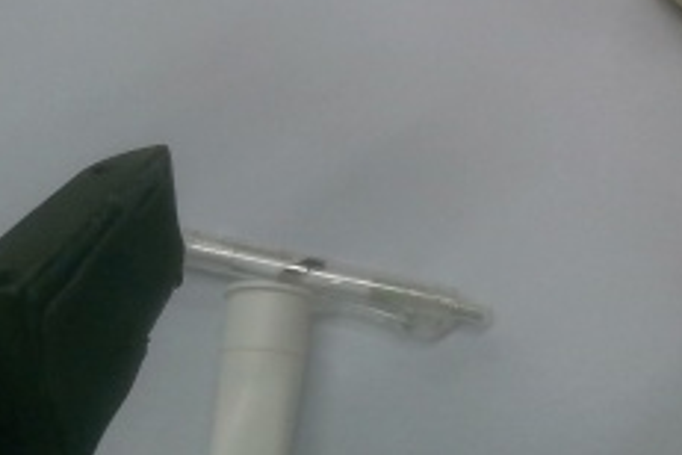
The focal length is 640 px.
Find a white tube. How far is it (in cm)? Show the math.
Location: (270, 305)
Opposite edges: (221, 383), (300, 392)
Size in pixels = √((300 - 221)² + (392 - 383)²) = 80 px
True size ≈ 2.3 cm
Distance from the camera = focal length · true size / size in pixels = 640 · 2.3 / 80 = 18.4 cm
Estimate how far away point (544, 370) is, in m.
0.196
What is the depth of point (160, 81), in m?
0.242
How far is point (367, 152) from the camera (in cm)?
23.2
